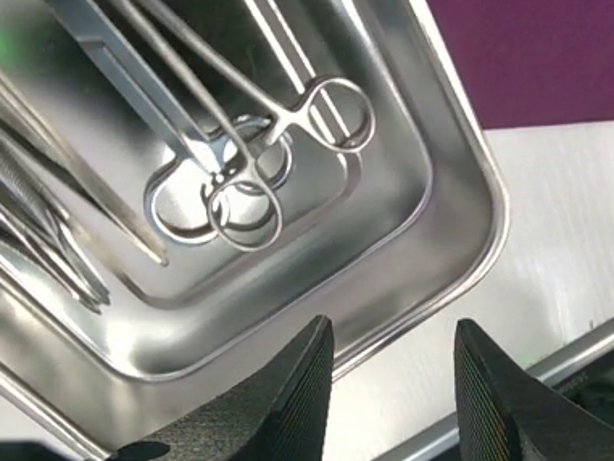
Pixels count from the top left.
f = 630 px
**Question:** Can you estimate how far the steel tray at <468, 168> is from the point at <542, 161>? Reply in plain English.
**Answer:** The actual distance between the point at <542, 161> and the steel tray at <468, 168> is close to 65 mm.

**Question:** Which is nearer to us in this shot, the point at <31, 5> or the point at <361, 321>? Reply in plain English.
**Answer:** Of the two, the point at <31, 5> and the point at <361, 321>, the one nearest the camera is the point at <31, 5>.

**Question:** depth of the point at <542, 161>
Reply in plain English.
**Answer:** From the look of it, the point at <542, 161> is 255 mm from the camera.

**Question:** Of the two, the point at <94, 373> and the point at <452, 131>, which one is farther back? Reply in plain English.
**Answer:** Comparing how far the point at <94, 373> and the point at <452, 131> are from the camera, the farther is the point at <94, 373>.

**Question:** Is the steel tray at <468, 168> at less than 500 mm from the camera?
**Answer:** yep

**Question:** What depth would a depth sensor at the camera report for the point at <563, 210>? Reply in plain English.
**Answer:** The point at <563, 210> appears at a camera distance of 269 mm.

